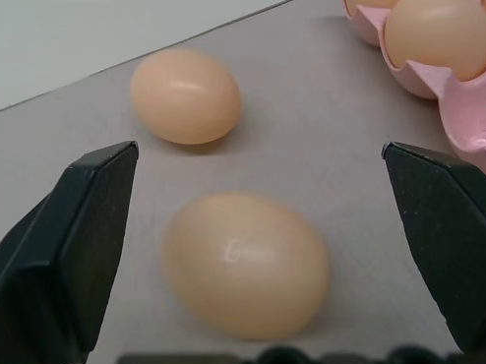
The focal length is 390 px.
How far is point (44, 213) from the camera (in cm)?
6.7
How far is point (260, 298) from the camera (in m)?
0.100
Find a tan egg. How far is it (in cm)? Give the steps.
Location: (186, 96)
Endpoints: (131, 96), (240, 96)
Span in pixels = 240 - 131 = 109 px
Physical span: about 4.5 cm
Distance from the camera = focal length * physical span / span in pixels = 390 * 4.5 / 109 = 16.1 cm
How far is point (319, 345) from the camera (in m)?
0.111
